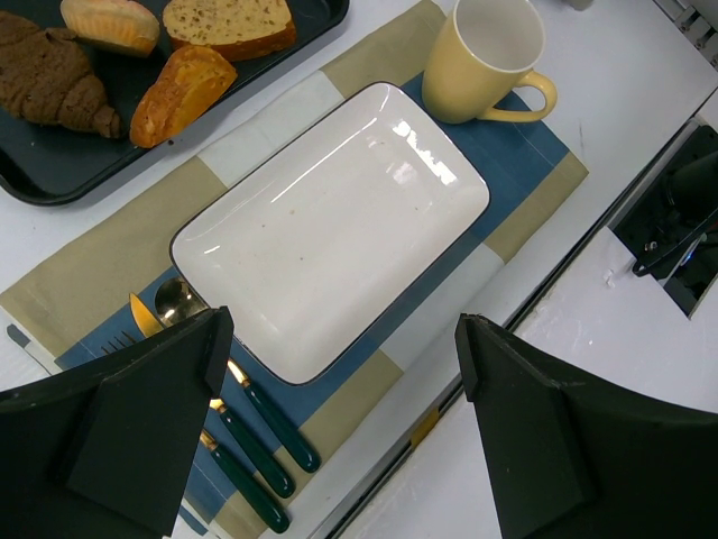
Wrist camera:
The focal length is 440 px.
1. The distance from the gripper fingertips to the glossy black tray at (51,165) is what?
~0.323 meters.
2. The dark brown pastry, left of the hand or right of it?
Left.
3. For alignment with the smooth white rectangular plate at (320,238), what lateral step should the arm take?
Left 0.028 meters.
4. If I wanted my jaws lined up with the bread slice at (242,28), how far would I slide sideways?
Left 0.099 meters.
